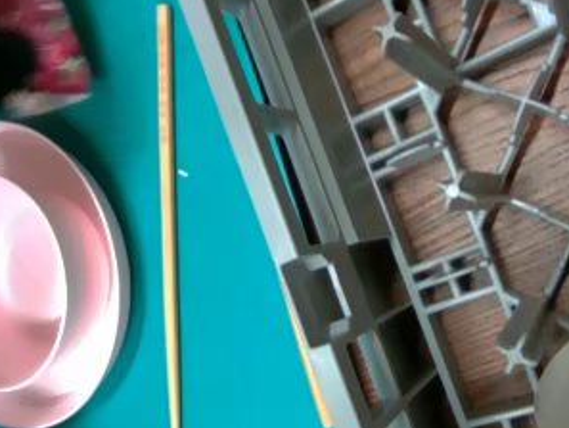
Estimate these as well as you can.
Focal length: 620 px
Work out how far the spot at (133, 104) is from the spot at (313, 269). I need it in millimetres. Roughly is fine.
187 millimetres.
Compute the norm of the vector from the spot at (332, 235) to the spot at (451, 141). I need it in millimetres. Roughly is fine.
84 millimetres.
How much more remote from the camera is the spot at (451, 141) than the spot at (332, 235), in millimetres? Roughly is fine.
47 millimetres.
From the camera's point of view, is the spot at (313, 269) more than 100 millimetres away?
Yes.
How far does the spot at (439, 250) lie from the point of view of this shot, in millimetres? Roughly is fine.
281 millimetres.
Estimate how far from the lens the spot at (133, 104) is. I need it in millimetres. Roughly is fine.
356 millimetres.
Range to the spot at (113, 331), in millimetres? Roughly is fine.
342 millimetres.
